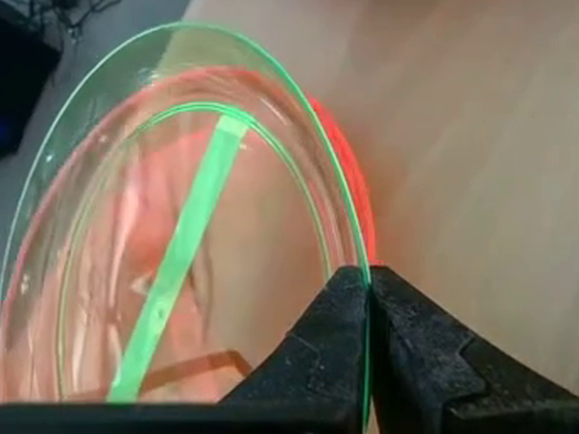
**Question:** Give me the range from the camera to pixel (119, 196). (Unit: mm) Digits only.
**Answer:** 199

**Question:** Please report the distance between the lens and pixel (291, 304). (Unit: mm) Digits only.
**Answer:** 165

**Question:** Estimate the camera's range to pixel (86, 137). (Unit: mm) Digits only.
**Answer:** 203

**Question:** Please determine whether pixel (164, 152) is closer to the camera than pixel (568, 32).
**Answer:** No

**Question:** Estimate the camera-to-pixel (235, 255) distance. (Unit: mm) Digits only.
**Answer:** 180

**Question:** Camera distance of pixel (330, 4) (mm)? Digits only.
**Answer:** 185

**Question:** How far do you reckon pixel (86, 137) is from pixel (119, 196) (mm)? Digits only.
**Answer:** 25

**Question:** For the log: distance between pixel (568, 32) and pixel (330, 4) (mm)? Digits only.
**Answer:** 80

